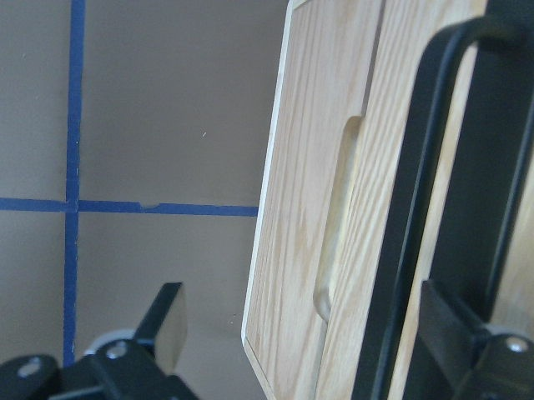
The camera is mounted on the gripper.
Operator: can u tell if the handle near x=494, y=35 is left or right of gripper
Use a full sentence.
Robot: To line up with the handle near x=494, y=35, the gripper must shift right.
